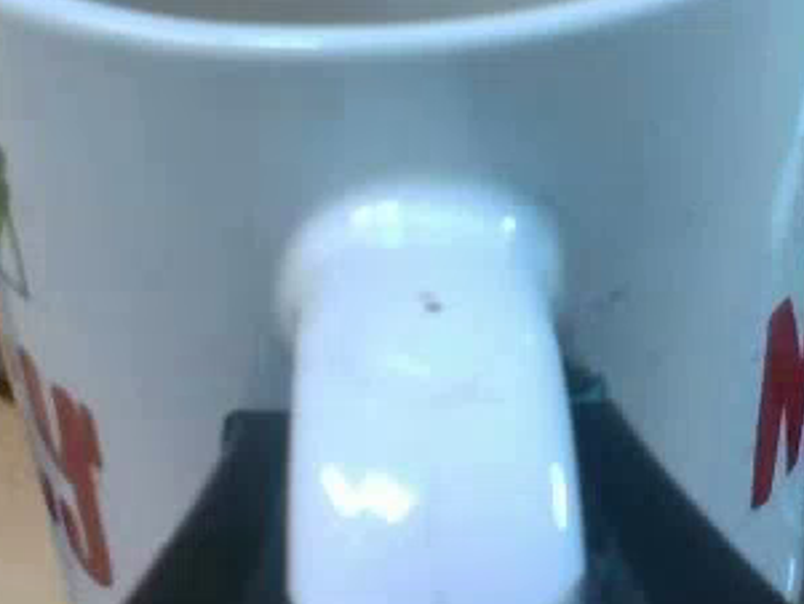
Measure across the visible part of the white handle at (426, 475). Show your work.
True span ≈ 1.6 cm
Edges: (289, 479), (575, 471)
Apparent span = √((575 - 289)² + (479 - 471)²) = 286 px
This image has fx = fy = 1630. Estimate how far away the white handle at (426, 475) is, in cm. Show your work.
Distance = focal length · true span / apparent span = 1630 · 1.6 / 286 = 9.1 cm
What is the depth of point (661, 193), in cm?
12.3
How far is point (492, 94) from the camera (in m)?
0.11
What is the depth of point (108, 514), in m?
0.14
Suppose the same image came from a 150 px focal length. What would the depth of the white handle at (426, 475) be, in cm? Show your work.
Distance = focal length · true span / apparent span = 150 · 1.6 / 286 = 0.8 cm
